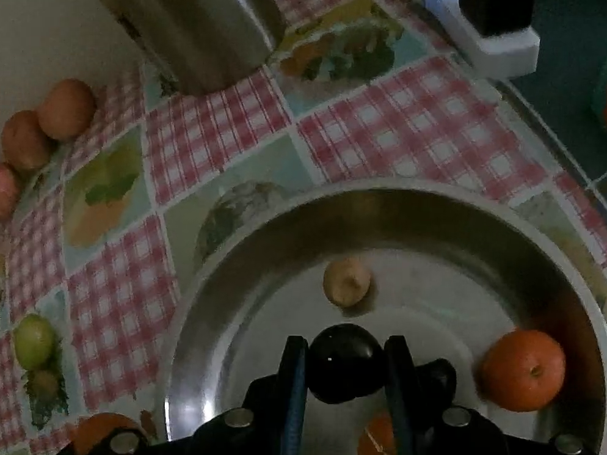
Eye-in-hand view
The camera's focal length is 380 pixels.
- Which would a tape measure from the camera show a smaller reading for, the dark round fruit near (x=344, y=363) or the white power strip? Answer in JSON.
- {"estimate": "the dark round fruit"}
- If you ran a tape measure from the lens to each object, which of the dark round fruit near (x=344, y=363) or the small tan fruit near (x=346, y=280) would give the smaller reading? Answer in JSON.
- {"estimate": "the dark round fruit"}
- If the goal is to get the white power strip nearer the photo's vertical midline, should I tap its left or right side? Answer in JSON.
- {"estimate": "right"}
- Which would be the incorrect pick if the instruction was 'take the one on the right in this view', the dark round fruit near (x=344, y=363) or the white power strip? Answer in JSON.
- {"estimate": "the dark round fruit"}
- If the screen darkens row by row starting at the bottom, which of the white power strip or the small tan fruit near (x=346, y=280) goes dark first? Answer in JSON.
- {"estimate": "the small tan fruit"}
